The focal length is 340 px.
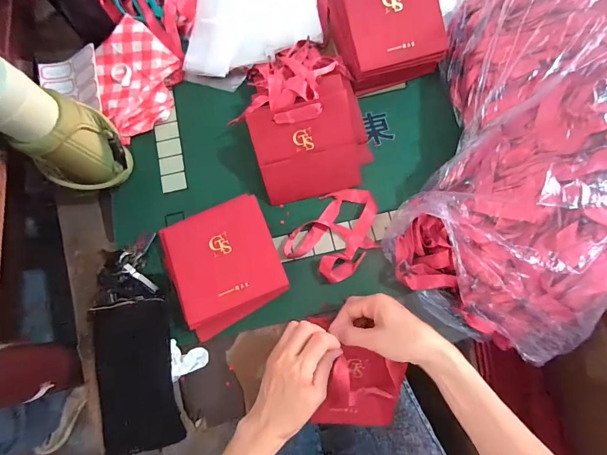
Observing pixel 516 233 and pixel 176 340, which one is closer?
pixel 516 233

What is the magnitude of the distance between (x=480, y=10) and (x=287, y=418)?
0.600 meters

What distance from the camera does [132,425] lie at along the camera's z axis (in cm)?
44.9

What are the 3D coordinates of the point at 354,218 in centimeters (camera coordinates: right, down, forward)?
(7.6, -1.4, 51.5)

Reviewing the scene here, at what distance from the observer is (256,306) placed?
488 mm

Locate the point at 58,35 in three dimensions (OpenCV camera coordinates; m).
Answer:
(-0.448, -0.351, 0.630)

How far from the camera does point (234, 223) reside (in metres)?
0.486

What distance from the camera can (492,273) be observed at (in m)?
0.392

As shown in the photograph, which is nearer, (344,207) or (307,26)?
(344,207)

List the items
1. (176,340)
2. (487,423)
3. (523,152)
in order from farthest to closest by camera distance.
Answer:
(176,340) > (523,152) > (487,423)

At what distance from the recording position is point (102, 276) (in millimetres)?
496

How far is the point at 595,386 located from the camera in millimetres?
744

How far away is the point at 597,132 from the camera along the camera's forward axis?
0.393 metres

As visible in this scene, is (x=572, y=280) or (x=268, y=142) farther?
(x=268, y=142)

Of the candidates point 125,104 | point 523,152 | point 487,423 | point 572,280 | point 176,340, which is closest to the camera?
point 487,423

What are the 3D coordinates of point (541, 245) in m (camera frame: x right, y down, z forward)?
(0.276, 0.021, 0.399)

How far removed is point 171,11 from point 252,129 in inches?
12.69

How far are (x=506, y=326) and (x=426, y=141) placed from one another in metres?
0.290

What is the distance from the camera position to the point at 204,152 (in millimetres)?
567

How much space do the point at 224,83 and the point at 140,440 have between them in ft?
1.784

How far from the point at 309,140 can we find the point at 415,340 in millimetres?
293

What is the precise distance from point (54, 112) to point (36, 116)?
0.022 m

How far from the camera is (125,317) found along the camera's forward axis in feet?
1.508
